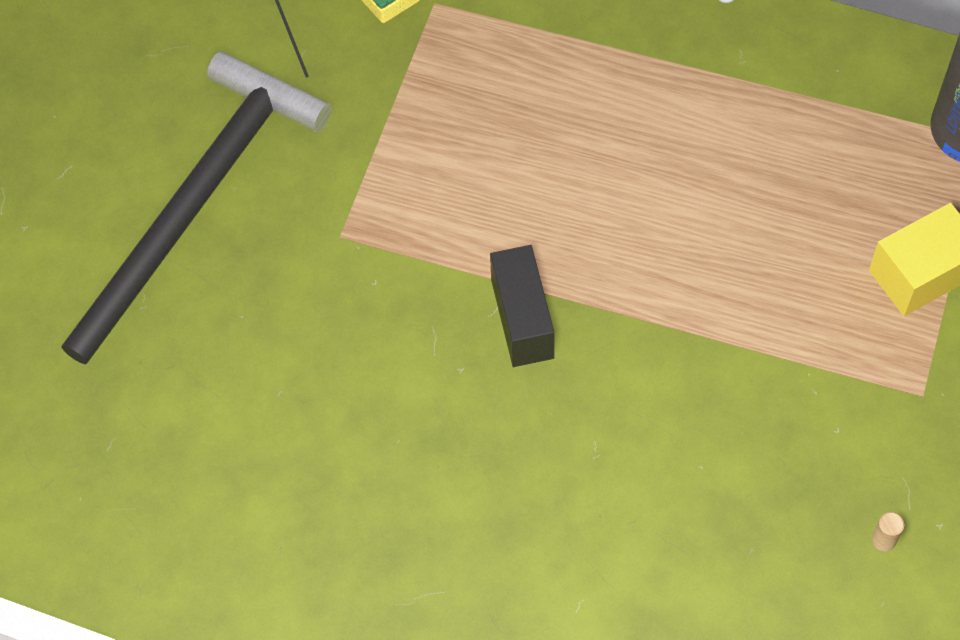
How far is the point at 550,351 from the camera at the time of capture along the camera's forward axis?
1.503m

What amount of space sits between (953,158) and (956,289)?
0.394ft

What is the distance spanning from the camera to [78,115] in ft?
5.366

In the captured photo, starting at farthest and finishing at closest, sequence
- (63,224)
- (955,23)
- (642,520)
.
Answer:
(955,23) > (63,224) > (642,520)

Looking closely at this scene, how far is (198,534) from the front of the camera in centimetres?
146.0

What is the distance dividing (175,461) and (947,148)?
0.685 metres

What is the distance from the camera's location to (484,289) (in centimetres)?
154.8

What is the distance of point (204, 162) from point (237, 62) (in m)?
0.102

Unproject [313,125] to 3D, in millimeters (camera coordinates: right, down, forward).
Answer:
(-141, -165, 1603)

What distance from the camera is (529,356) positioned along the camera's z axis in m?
1.503

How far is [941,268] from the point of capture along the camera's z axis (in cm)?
148.9

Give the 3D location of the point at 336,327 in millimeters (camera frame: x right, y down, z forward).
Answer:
(-117, 6, 1537)

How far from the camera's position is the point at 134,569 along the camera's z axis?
1449mm

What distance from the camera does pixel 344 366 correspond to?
152.1 centimetres

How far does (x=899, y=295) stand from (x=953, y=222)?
0.072 meters

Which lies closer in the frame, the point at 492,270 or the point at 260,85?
the point at 492,270

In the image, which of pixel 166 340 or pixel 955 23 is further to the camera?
pixel 955 23
